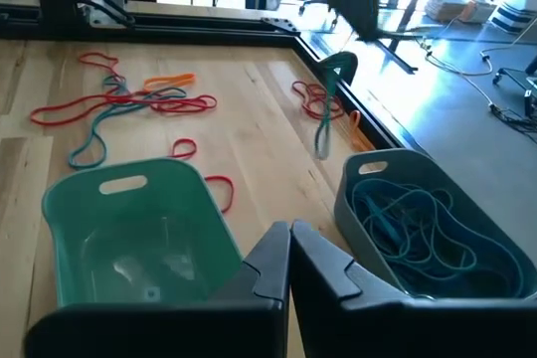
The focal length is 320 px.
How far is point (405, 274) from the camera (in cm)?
25.8
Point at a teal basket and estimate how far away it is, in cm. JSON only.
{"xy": [146, 250], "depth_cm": 25.0}
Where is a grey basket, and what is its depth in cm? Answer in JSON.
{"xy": [411, 168], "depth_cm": 31.6}
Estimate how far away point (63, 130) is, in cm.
33.2
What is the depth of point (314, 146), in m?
0.389
